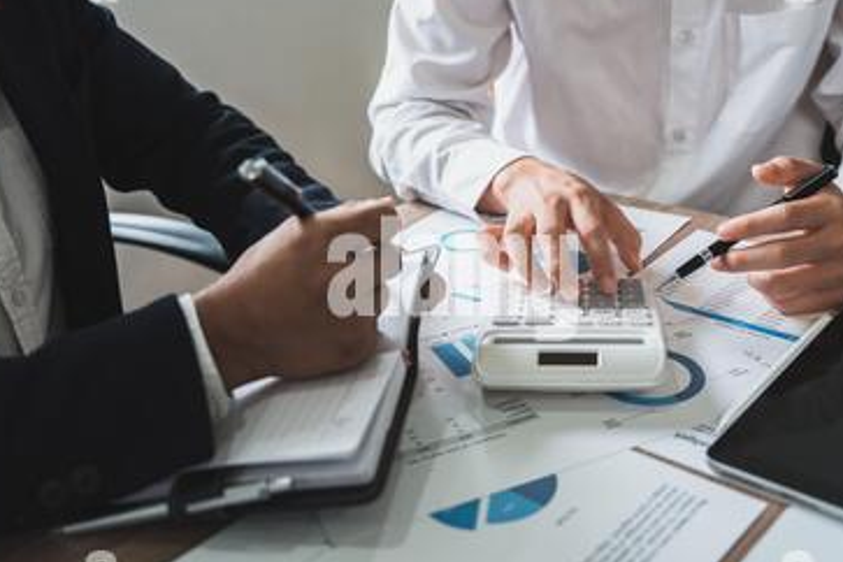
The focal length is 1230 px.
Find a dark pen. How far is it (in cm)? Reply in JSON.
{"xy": [728, 247], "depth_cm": 76.3}
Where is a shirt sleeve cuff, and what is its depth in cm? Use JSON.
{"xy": [205, 363], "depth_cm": 59.9}
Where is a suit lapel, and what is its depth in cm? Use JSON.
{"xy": [52, 140], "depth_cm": 78.4}
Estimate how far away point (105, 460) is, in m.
0.576
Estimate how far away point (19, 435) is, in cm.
56.9
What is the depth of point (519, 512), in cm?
58.1
